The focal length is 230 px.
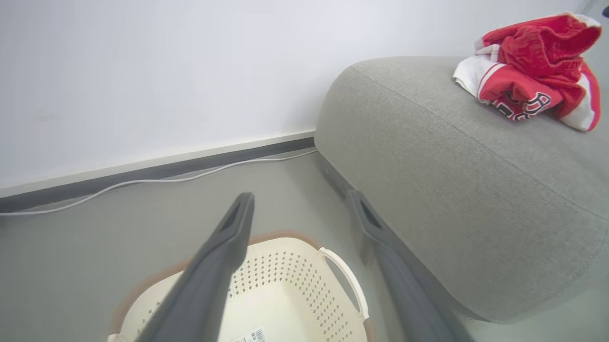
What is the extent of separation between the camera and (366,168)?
48.2 centimetres

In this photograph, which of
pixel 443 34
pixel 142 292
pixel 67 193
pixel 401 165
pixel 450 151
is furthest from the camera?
pixel 443 34

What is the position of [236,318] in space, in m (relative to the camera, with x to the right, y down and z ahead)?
(-0.115, 0.263, 0.394)

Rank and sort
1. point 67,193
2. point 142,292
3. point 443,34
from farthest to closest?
1. point 443,34
2. point 67,193
3. point 142,292

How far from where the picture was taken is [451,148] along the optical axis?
13.36 inches

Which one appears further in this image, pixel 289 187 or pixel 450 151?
pixel 289 187

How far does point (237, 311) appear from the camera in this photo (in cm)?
40.0

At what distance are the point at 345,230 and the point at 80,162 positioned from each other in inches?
24.47

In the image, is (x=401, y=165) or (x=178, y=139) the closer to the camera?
(x=401, y=165)

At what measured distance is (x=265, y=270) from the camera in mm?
407

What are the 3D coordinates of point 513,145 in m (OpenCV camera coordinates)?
(0.280, -0.026, 0.302)

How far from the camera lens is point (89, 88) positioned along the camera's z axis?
0.419 m

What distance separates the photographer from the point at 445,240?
361mm

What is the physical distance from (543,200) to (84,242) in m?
0.768

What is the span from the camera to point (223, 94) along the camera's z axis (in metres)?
0.558

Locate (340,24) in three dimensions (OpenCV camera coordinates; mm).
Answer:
(91, -347, 570)

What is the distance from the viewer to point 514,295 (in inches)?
11.77

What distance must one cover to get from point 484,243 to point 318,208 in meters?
0.362

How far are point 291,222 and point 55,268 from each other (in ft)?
1.531

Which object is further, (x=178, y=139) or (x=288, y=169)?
(x=288, y=169)

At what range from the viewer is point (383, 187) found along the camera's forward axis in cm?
45.3

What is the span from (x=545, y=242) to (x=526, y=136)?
0.142m

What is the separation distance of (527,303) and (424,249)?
14.5cm
